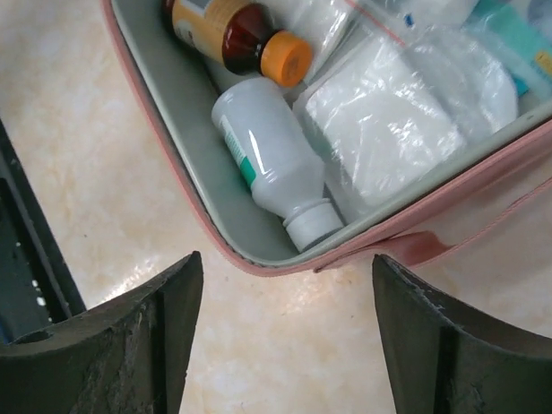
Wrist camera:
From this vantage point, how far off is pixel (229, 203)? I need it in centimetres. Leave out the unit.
18.6
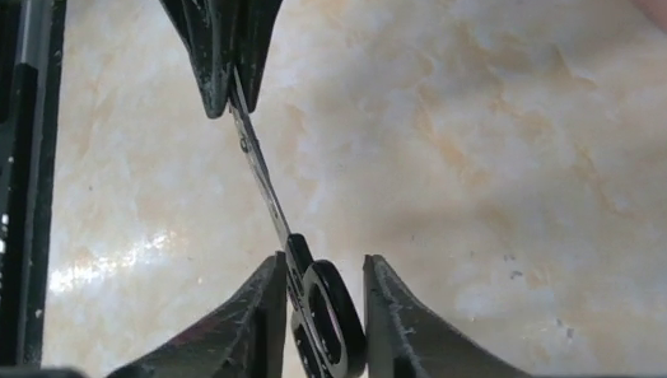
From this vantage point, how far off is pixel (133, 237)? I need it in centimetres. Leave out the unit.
30.9
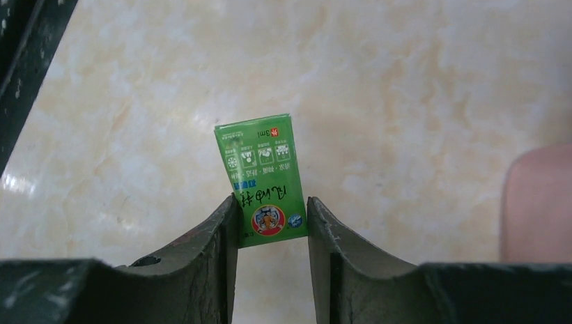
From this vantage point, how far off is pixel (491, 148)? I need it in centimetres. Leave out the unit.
22.6
